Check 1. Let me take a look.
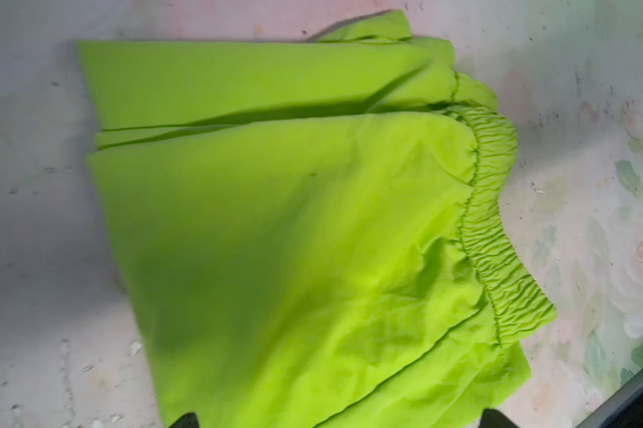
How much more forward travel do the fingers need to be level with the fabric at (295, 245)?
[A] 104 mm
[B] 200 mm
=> [A] 104 mm
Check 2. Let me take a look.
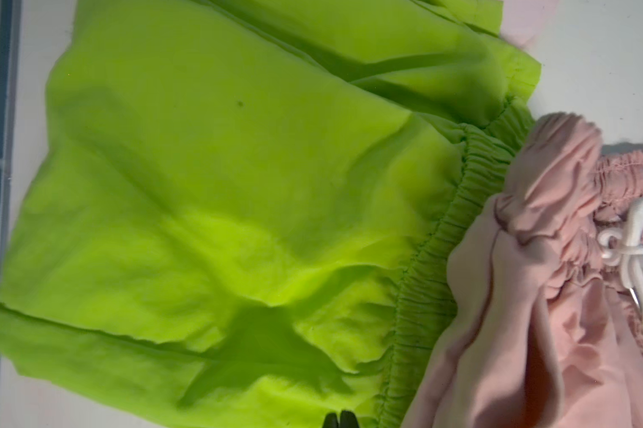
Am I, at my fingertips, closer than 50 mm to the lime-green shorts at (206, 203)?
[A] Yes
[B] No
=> [B] No
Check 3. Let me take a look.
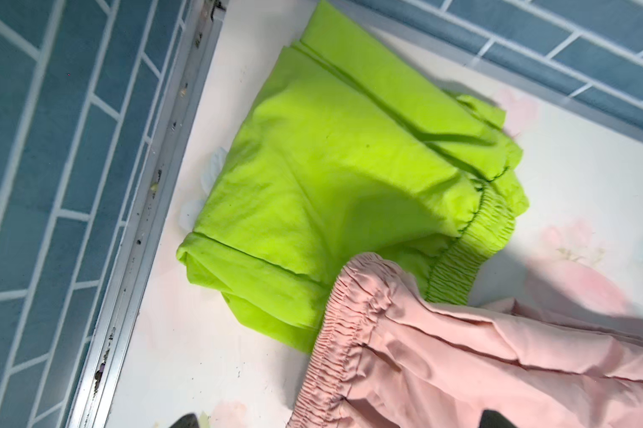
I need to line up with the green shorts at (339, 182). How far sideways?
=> right 3 mm
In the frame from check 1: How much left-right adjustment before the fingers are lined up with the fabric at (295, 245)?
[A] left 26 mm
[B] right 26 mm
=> [A] left 26 mm
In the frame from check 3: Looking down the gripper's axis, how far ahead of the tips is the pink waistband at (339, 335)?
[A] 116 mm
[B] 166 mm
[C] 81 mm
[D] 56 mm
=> [A] 116 mm
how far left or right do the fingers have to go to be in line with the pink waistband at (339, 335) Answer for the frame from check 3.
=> right 2 mm
